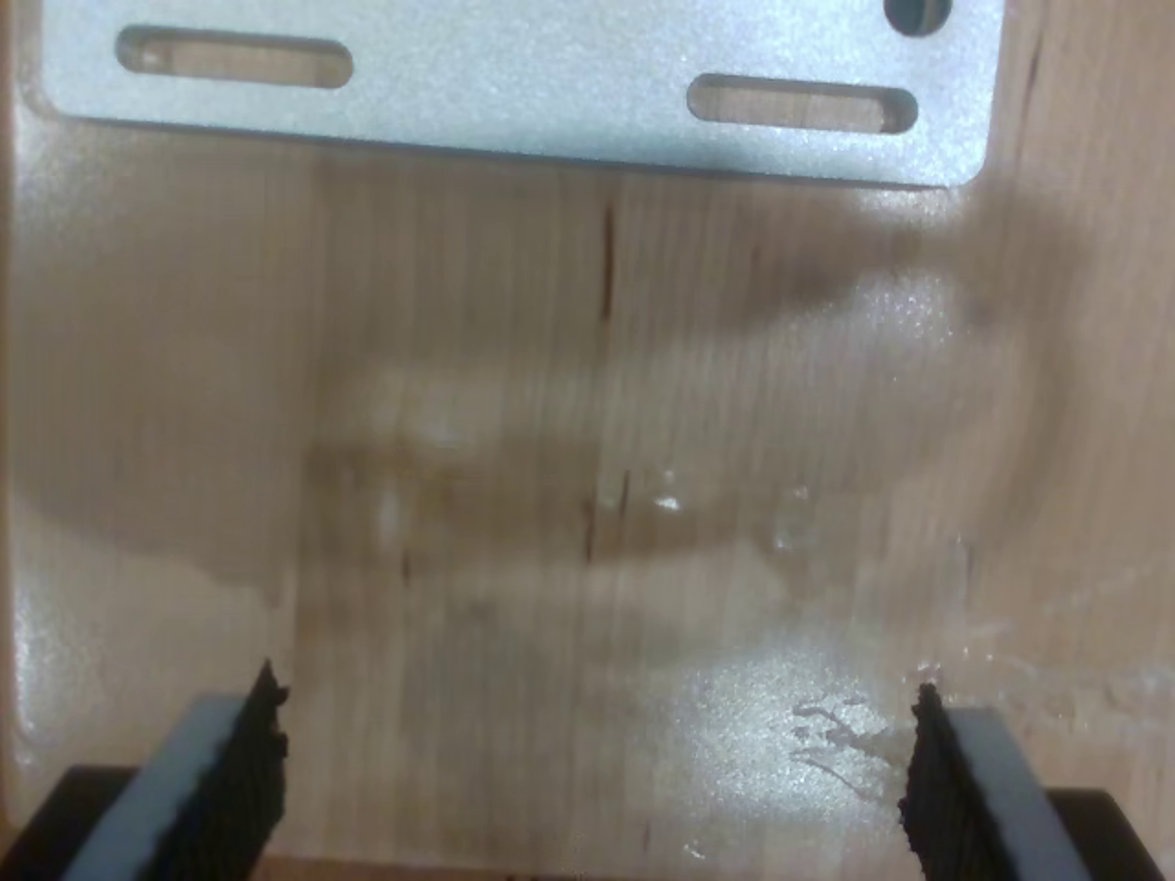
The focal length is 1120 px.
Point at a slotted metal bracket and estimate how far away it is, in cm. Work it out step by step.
Location: (514, 83)
Edge pixels: (44, 93), (992, 93)
Apparent span = 992 - 44 = 948 px
Physical span ≈ 12.8 cm
Depth = focal length × physical span / apparent span = 1120 × 12.8 / 948 = 15.1 cm
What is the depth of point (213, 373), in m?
0.164
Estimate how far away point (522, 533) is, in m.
0.171
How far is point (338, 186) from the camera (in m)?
0.158
